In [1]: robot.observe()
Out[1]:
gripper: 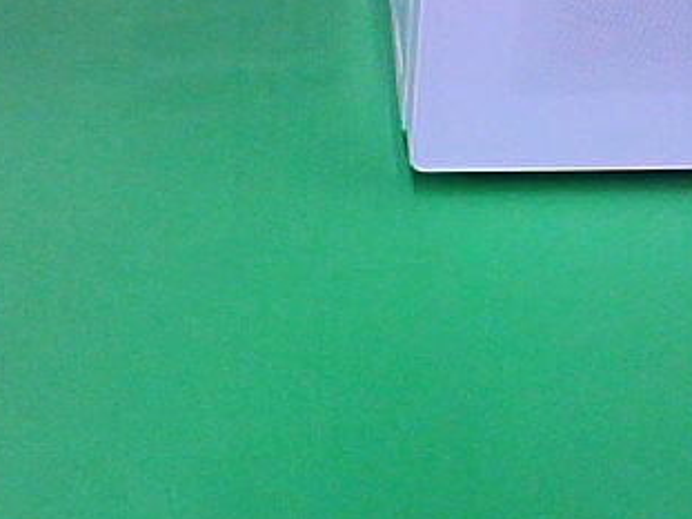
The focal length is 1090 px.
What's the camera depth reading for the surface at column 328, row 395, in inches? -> 17.6 inches
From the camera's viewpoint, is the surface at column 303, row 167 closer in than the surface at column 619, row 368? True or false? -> False
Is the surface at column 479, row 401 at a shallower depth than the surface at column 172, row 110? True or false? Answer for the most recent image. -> True
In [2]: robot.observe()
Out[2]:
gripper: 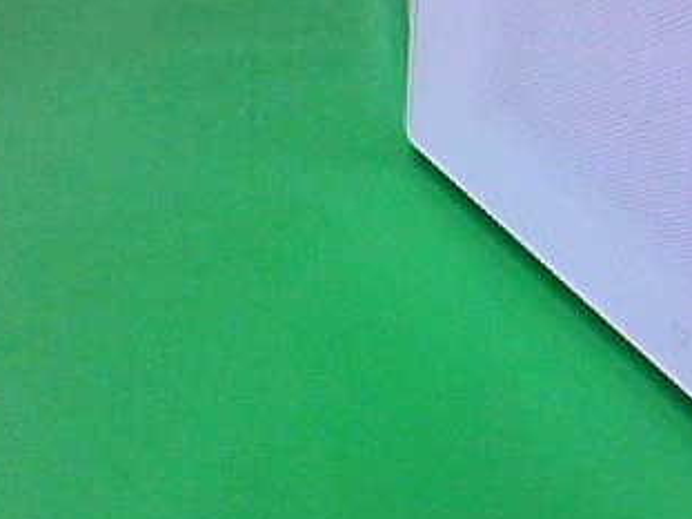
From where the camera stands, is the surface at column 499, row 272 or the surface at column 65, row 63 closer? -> The surface at column 499, row 272
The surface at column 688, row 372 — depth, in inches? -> 16.7 inches
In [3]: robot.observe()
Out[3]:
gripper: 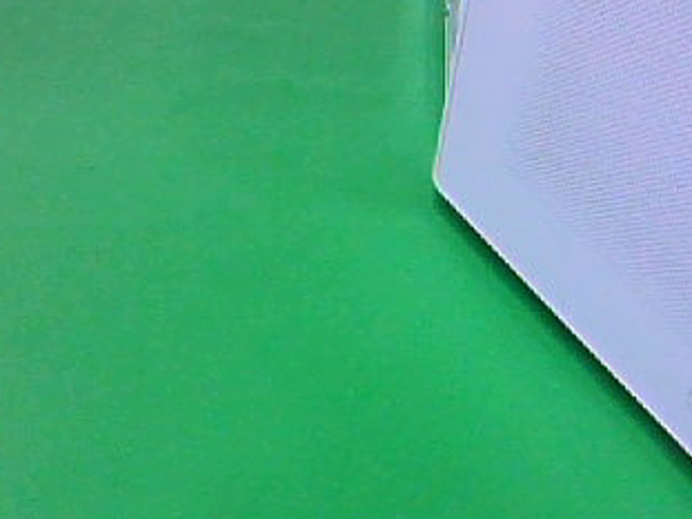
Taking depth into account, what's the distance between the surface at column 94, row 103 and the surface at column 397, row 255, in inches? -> 7.4 inches
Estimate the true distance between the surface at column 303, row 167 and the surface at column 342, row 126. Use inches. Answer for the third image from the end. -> 1.5 inches
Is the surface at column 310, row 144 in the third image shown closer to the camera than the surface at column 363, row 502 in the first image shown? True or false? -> False
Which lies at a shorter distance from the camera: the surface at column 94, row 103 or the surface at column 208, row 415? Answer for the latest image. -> The surface at column 208, row 415
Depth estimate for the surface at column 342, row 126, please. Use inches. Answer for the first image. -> 22.7 inches
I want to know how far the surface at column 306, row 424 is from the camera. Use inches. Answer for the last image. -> 17.9 inches
